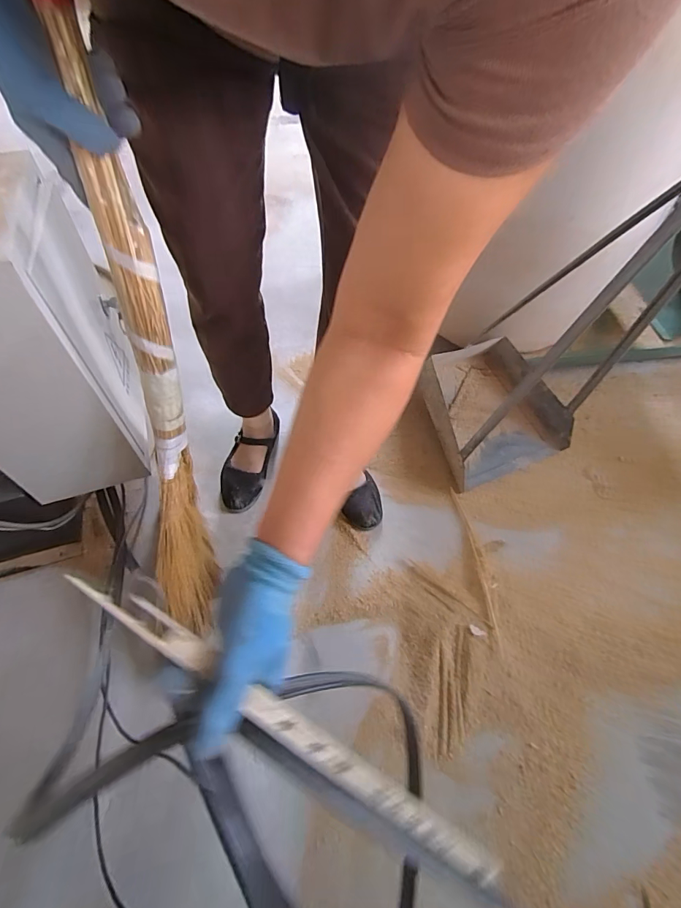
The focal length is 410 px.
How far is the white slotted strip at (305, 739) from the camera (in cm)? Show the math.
Edges: (68, 576), (494, 888)
Physical span ≈ 39.9 cm
Span in the image = √((494 − 68)² + (888 − 576)²) = 528 px
Distance from the camera = focal length × physical span / span in the image = 410 × 39.9 / 528 = 31.0 cm
